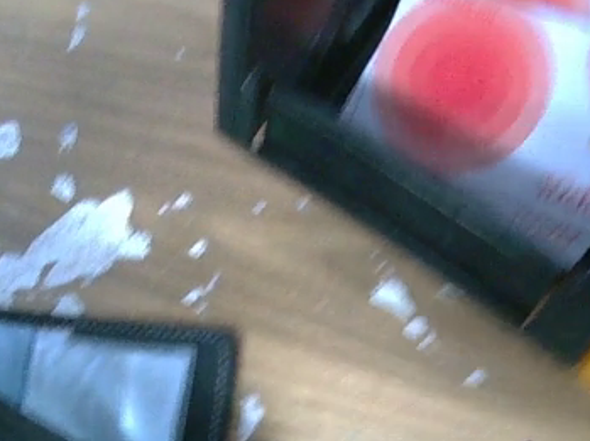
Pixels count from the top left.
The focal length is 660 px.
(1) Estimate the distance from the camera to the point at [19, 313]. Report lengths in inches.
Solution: roughly 9.5 in
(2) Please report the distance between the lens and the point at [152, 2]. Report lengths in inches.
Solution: roughly 10.0 in
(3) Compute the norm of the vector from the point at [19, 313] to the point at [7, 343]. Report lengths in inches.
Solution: roughly 0.4 in
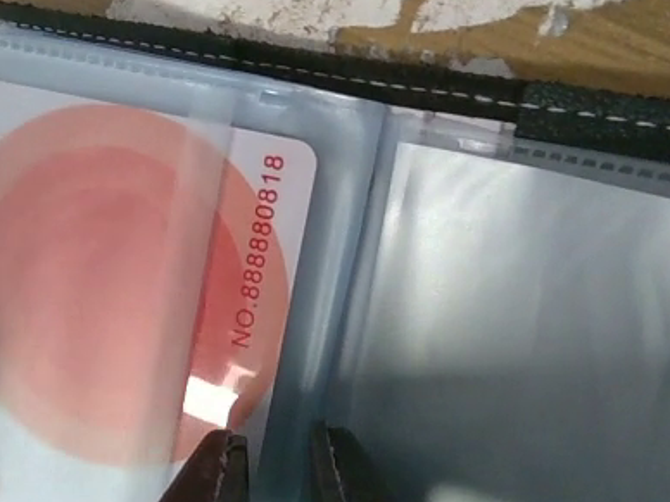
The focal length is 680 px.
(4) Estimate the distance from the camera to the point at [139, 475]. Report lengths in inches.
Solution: roughly 3.8 in
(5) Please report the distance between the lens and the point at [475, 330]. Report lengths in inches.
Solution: roughly 3.4 in
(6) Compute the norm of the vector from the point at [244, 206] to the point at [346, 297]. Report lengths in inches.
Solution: roughly 0.7 in
